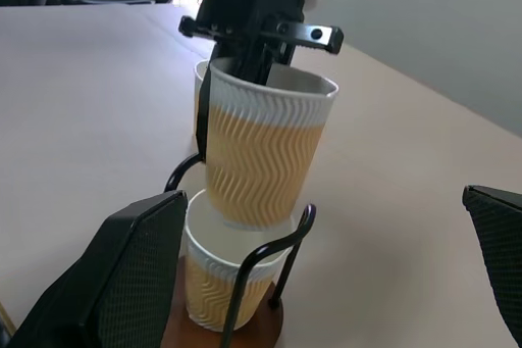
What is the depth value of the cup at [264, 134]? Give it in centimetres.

20.0 cm from the camera.

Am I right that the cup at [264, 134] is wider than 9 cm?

No.

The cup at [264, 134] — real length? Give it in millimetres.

Roughly 96 mm.

